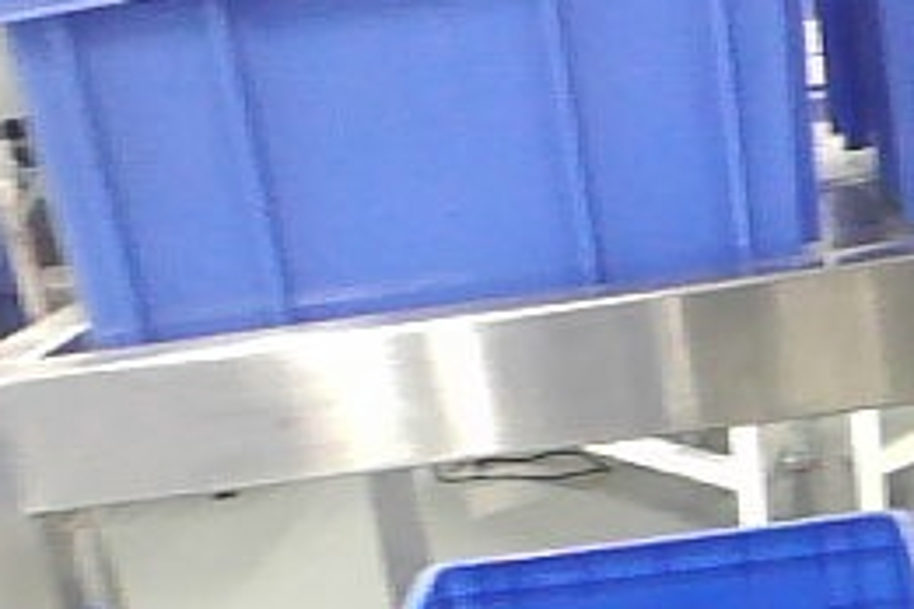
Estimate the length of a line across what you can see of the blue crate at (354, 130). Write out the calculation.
Actual size ≈ 31.0 cm
Edge pixels: (55, 180), (801, 56)
Size in pixels = √((801 - 55)² + (180 - 56)²) = 756 px
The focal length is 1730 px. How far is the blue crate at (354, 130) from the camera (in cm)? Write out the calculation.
Depth = focal length × actual size / size in pixels = 1730 × 31.0 / 756 = 70.9 cm
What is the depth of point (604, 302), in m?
0.69
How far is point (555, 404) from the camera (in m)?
0.70
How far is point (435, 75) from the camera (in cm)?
70.9
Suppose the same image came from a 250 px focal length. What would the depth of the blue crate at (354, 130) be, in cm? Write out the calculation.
Depth = focal length × actual size / size in pixels = 250 × 31.0 / 756 = 10.3 cm
